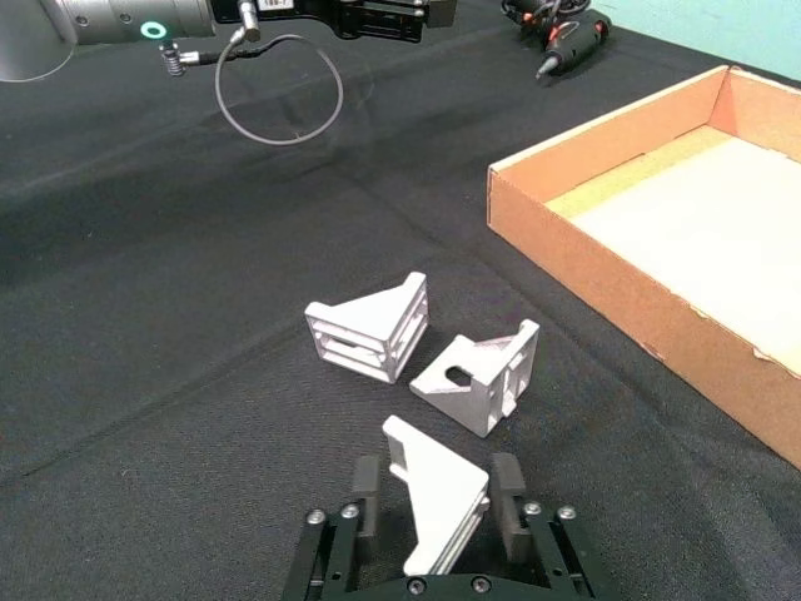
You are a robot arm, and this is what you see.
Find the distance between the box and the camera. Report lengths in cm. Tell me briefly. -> Roughly 29.3 cm from the viewpoint.
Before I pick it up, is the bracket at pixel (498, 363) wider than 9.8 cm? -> no
